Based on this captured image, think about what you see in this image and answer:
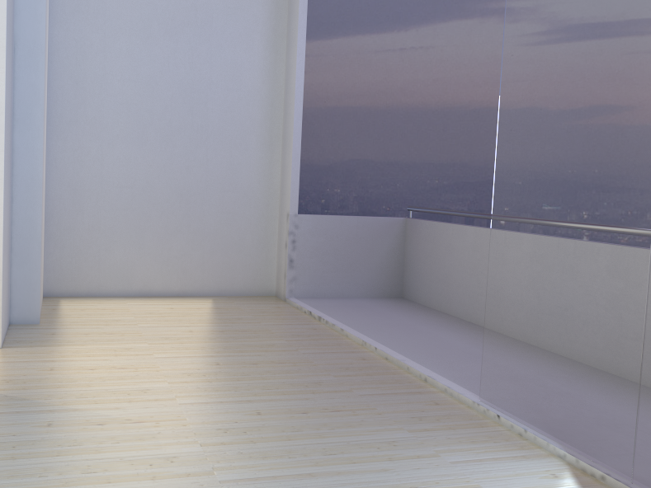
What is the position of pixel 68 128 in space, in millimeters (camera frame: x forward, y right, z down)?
(5996, -2138, -963)

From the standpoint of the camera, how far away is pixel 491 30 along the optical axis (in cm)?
886

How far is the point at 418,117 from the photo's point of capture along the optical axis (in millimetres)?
9366

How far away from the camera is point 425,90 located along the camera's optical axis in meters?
9.31

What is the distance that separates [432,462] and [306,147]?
25.4 ft

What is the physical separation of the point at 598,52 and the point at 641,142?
44 centimetres

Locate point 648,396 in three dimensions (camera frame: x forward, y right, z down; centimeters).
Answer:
(258, 111, 53)

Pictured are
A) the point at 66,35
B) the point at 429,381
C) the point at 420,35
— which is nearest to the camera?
the point at 429,381

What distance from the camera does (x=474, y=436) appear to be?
3.15 m

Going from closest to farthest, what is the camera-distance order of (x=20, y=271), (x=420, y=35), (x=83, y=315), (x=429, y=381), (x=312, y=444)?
(x=312, y=444) < (x=429, y=381) < (x=20, y=271) < (x=83, y=315) < (x=420, y=35)

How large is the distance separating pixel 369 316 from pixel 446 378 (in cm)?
179

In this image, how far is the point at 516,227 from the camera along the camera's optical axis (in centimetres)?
331

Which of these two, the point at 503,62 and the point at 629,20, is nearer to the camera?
the point at 629,20

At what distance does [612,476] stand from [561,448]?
29 cm

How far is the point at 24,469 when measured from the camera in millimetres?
2524

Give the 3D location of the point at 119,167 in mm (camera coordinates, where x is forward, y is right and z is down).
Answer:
(6167, -1757, -650)

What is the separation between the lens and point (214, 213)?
6.48 m

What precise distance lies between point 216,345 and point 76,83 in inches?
110

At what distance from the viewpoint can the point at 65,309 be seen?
5530 mm

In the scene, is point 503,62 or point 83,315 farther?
point 83,315

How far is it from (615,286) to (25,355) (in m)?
3.11

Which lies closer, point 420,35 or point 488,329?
point 488,329

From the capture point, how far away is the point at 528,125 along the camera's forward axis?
324cm
